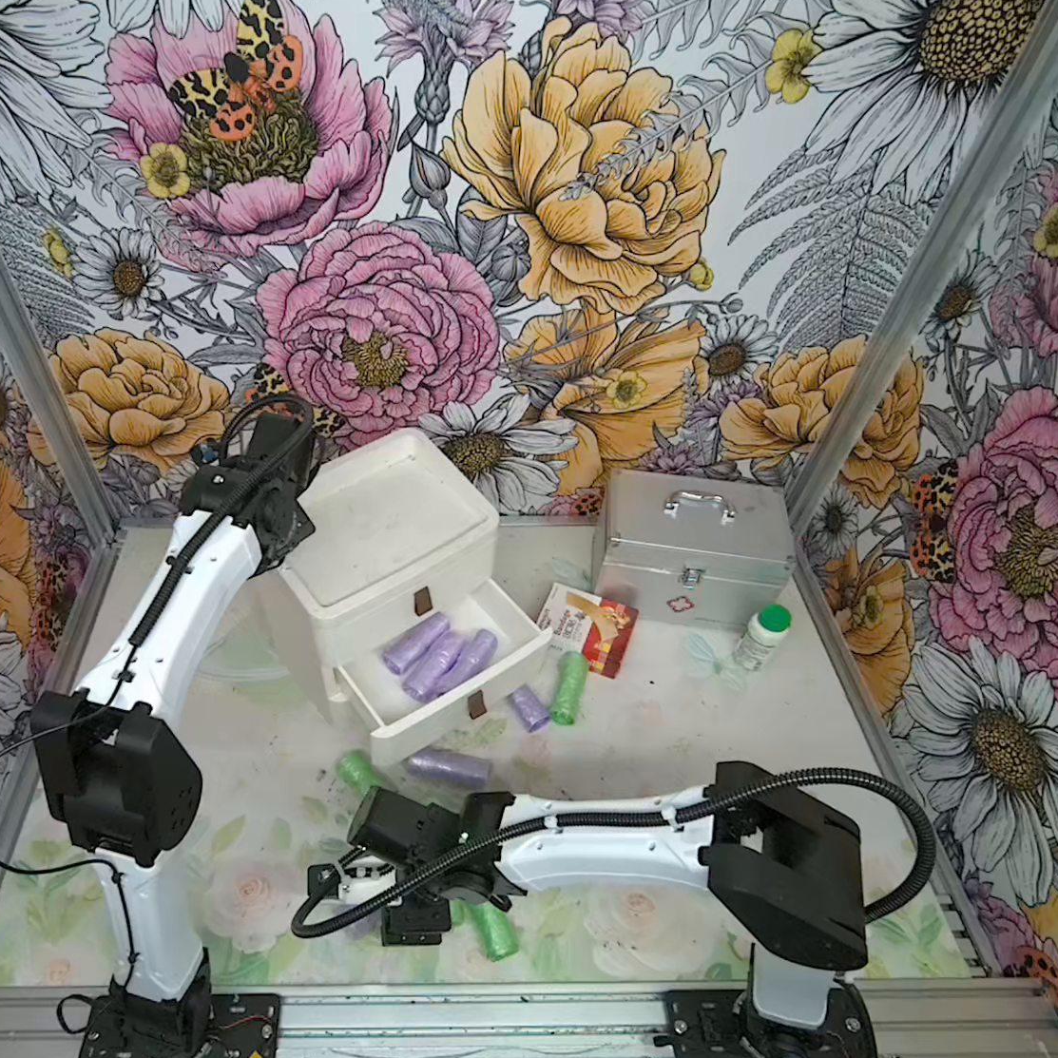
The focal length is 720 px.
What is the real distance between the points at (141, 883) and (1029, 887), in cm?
93.0
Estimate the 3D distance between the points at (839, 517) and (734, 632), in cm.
27.2
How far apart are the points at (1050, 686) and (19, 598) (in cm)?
127.6
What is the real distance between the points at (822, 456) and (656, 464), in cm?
25.6
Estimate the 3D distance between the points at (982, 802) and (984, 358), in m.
0.531
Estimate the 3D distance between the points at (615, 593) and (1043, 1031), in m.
0.677
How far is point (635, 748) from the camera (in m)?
0.976
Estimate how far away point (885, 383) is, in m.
1.034
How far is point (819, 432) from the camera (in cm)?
115.0
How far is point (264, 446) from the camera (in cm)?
67.6
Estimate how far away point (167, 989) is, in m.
0.627
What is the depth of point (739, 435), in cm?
114.8
